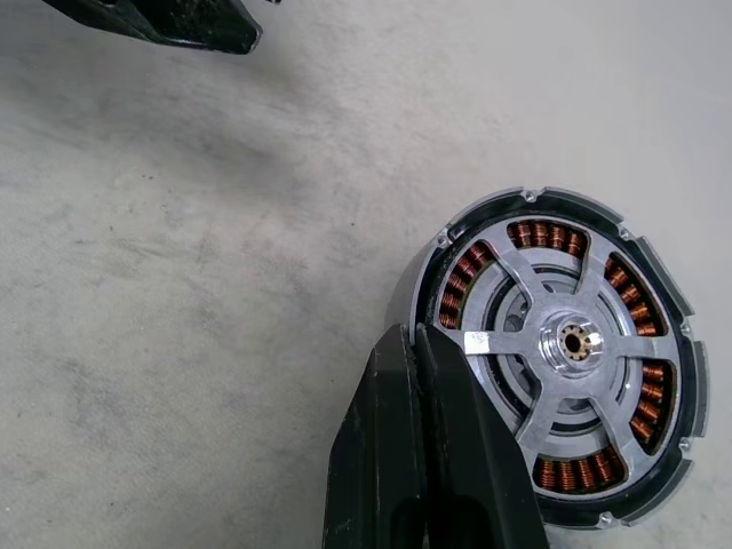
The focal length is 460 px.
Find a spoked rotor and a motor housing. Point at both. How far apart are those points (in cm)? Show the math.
Spoked rotor: at (573, 344), depth ≈ 10.3 cm
Motor housing: at (426, 293), depth ≈ 10.6 cm
Offset across the image ≈ 3.5 cm
Depth offset = 10.6 - 10.3 = 0.3 cm
Distance = sqrt(offset across the image^2 + depth offset^2) = sqrt(3.5^2 + 0.3^2) = 3.5 cm
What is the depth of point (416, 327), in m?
0.10
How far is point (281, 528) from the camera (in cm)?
10.4
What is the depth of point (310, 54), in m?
0.18
